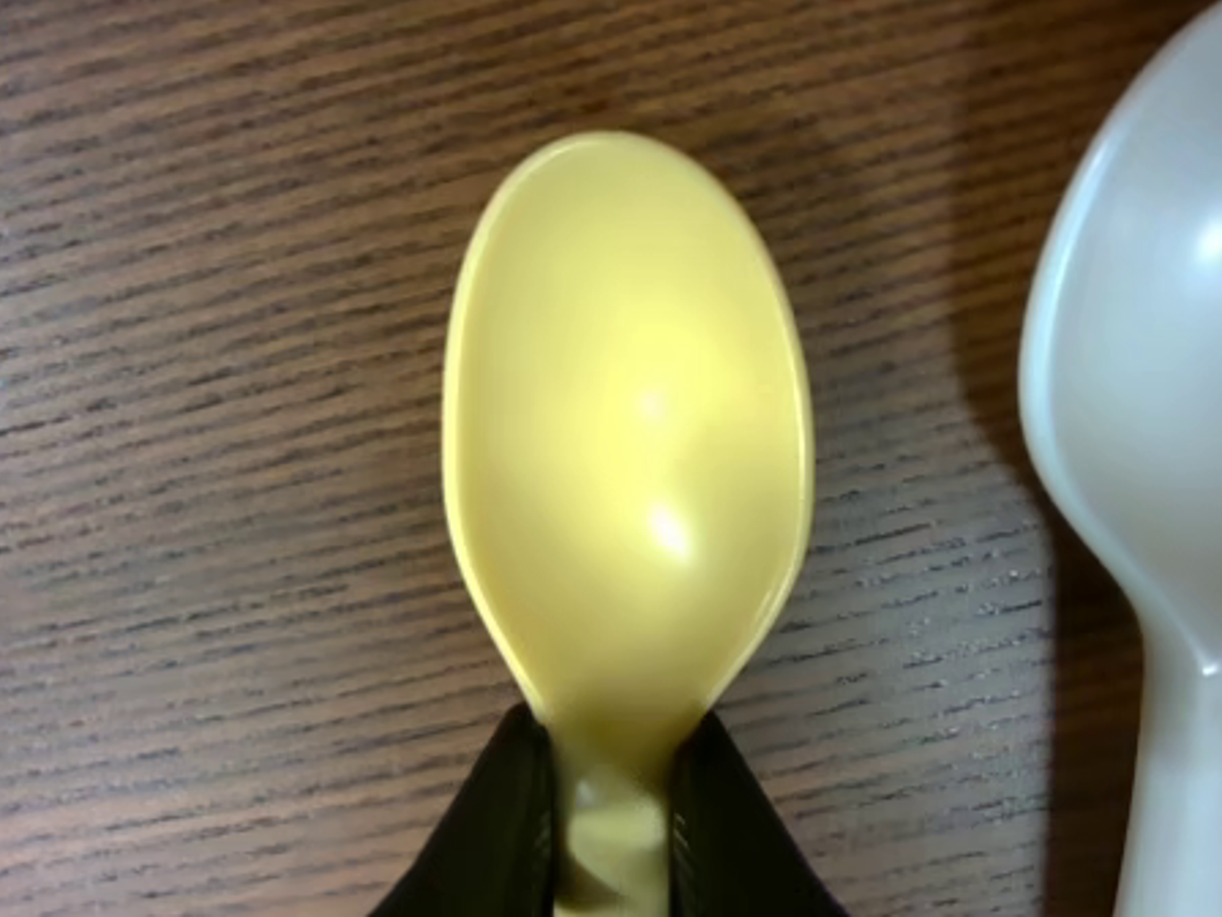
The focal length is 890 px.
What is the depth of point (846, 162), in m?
0.08
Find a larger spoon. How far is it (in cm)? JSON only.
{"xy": [1198, 347], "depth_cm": 7.8}
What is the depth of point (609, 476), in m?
0.08
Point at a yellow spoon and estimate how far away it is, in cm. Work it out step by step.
Pixel: (628, 424)
Opposite edges: (451, 524), (808, 524)
Size in the image = 808 − 451 = 357 px
Real size ≈ 3.3 cm
Depth = focal length × real size ÷ size in the image = 890 × 3.3 ÷ 357 = 8.2 cm
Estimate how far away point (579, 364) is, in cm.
7.7
